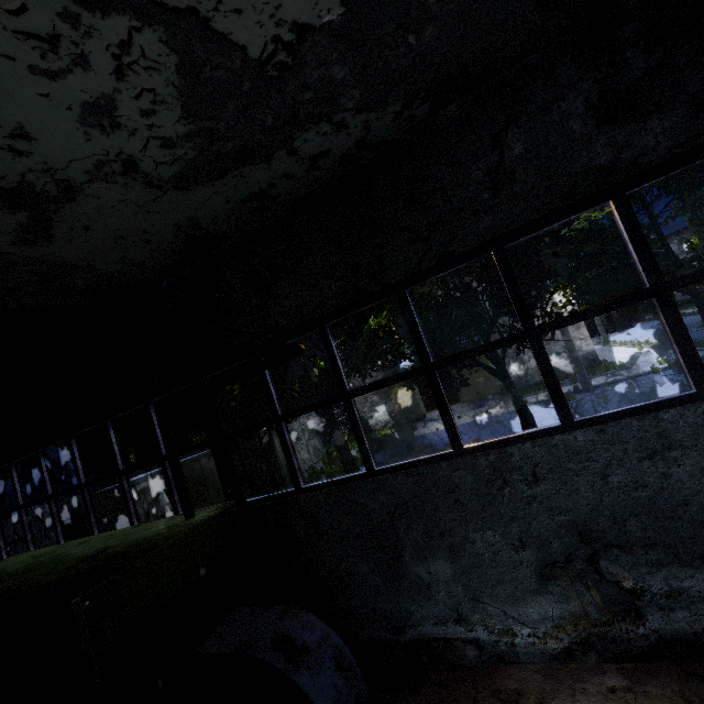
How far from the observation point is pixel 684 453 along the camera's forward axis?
3713mm

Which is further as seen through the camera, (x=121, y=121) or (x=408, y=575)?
(x=408, y=575)

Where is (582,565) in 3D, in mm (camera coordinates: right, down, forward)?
(2683, 2491, 4098)

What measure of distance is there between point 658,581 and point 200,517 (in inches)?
209

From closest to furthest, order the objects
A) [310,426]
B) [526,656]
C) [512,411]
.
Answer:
[526,656] < [512,411] < [310,426]

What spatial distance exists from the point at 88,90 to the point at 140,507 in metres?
14.5

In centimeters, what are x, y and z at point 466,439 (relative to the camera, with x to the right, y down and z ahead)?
(551, 419, 1686)

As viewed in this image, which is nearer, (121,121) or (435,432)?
(121,121)

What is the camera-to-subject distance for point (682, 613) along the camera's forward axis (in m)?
3.76

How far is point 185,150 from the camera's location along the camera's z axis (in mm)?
3793

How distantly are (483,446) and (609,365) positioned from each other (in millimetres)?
22240

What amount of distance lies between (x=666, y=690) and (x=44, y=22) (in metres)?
7.82

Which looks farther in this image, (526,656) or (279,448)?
(279,448)

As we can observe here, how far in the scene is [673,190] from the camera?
354 inches

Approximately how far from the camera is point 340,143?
14.8 ft

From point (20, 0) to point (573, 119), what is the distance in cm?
497

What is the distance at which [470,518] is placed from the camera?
4.56 m

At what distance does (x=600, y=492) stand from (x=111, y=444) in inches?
332

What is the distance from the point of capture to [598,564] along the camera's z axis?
404cm

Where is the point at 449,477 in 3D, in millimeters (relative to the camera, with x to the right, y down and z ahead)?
(1283, 1660, 4641)

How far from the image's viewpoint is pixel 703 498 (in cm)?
367

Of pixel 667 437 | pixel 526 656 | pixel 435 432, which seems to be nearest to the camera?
pixel 667 437

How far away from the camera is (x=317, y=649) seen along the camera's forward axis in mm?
3381
